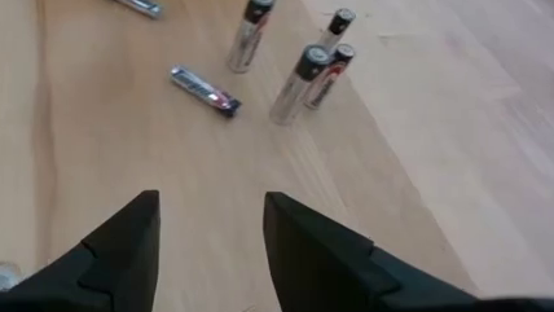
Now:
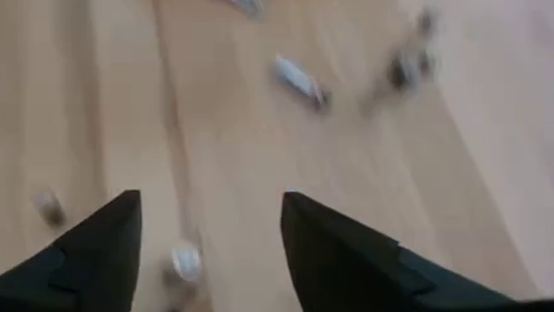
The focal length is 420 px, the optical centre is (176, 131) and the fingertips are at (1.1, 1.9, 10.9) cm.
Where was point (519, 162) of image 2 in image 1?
[450, 169]
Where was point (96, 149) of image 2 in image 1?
out of view
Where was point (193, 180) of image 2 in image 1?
[61, 194]
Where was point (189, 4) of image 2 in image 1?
[80, 10]
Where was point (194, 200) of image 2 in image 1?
[59, 216]
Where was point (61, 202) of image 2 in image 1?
out of view
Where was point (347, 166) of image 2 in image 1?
[258, 177]
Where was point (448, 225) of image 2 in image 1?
[382, 230]
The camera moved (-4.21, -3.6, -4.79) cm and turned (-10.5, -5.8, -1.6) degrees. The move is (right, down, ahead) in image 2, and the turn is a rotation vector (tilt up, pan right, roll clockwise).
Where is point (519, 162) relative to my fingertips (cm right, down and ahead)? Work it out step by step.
Match in image 1: (450, 169)
Lens distortion: small
Without the rotation = (450, 169) rotated by (10.5, 5.8, 1.6) degrees = (514, 101)
Parallax in y = 101 − 162 = -61 px
Pixels from centre = 101 − 131 = -30 px
Depth = (focal length × move down − pixels from centre × move ahead) ÷ parallax = (420 × (-3.6) − (-30) × (-4.79)) ÷ (-61) = (-1512 − 143.7) ÷ (-61) = -1655.7 ÷ (-61) = 27.1 cm
Right of the camera ≈ 22.5 cm
Down from the camera ≈ 2.0 cm
From the fingertips = (right, down, depth) − fingertips = (22.5, 2.0, 27.1) − (1.1, 1.9, 10.9) = (21.4, 0.1, 16.2) cm
Is that point where the fingertips would close? no
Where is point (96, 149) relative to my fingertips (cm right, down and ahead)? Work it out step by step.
Match in image 1: out of view, so can't triangulate
Depth ≈ 24.5 cm
Right of the camera = (x − centre x) × depth ÷ focal length = (96 − 176) × 24.5 ÷ 420 = -4.7 cm
Down from the camera = (y − centre y) × depth ÷ focal length = (149 − 131) × 24.5 ÷ 420 = 1.1 cm
From the fingertips = (right, down, depth) − fingertips = (-4.7, 1.1, 24.5) − (1.1, 1.9, 10.9) = (-5.8, -0.8, 13.6) cm
Is that point where the fingertips would close? no
